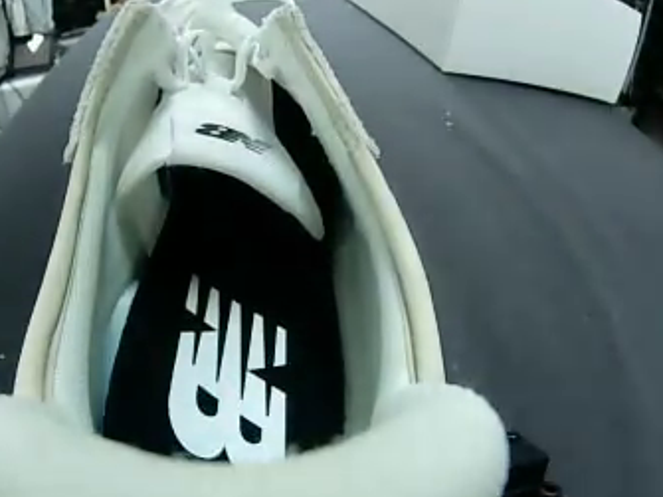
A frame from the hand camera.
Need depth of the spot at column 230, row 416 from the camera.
0.092 meters
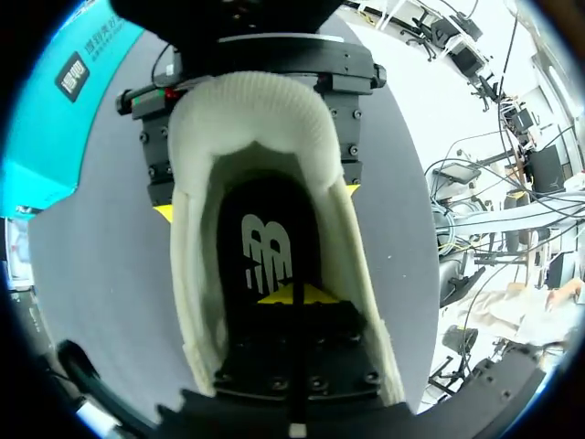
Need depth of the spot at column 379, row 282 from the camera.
0.157 meters
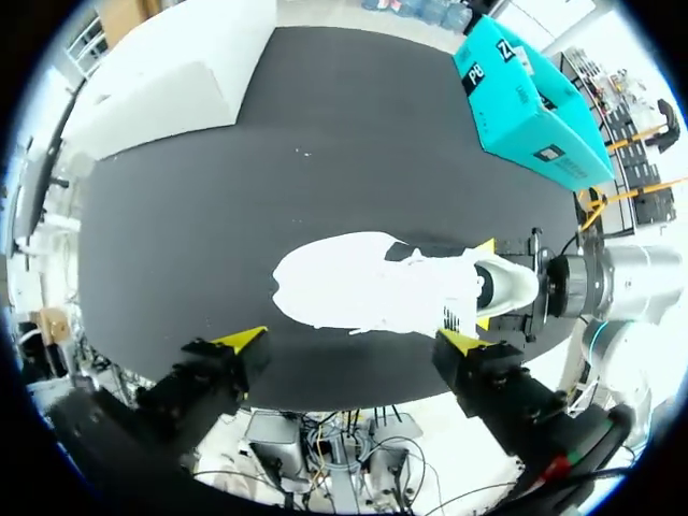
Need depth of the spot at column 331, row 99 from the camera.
0.285 meters
